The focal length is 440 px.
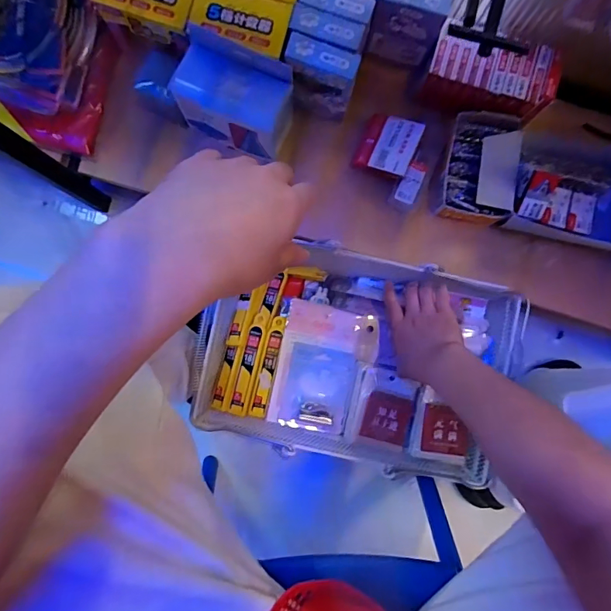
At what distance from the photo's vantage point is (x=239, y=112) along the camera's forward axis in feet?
1.650

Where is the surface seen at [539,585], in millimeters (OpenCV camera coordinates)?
(160, 192, 298)

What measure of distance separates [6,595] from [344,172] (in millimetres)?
527

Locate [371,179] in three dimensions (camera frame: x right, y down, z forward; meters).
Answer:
(0.088, -0.167, 0.578)

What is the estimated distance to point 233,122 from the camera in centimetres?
50.6

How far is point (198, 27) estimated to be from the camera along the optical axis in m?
0.475

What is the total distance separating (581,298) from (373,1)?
1.505 feet

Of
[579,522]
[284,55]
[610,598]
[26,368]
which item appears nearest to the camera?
[26,368]

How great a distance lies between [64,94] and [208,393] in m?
0.413

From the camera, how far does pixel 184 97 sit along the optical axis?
0.502m

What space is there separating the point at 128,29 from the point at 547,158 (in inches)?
22.17

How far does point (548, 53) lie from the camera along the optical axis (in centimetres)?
52.4

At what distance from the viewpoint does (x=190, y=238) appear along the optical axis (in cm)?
17.6

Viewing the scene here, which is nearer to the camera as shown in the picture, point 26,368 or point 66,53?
point 26,368

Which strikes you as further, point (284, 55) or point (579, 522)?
point (284, 55)

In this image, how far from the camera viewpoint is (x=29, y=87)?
0.534m

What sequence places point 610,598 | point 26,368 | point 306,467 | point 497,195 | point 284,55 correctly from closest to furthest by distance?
point 26,368, point 610,598, point 284,55, point 497,195, point 306,467

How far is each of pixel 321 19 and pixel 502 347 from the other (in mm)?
436

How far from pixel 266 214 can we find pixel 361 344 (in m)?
0.365

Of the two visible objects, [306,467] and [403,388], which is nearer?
[403,388]

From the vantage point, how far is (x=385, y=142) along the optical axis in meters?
0.562

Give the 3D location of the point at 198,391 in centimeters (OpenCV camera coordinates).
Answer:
(-12.7, 10.1, 51.3)

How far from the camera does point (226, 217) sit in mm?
189
